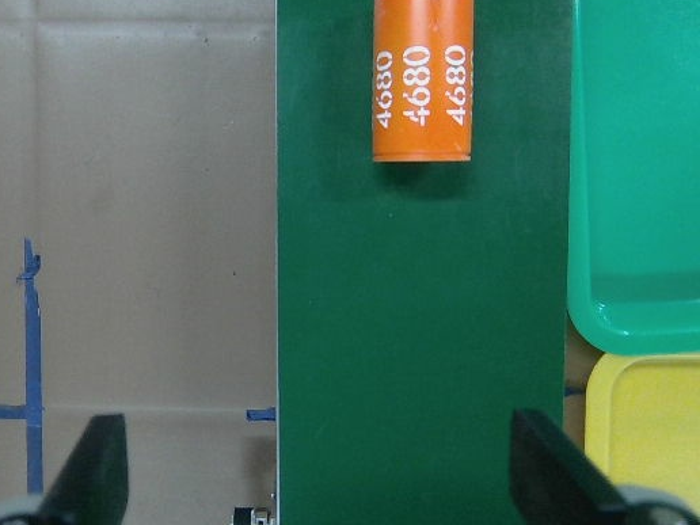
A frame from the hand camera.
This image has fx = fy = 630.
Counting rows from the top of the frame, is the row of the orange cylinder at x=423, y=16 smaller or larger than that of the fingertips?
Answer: Smaller
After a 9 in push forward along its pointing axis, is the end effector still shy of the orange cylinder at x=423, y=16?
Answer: No
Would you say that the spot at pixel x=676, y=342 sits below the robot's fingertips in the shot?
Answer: No
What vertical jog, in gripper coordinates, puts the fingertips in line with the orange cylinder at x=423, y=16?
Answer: Up 5.0 in
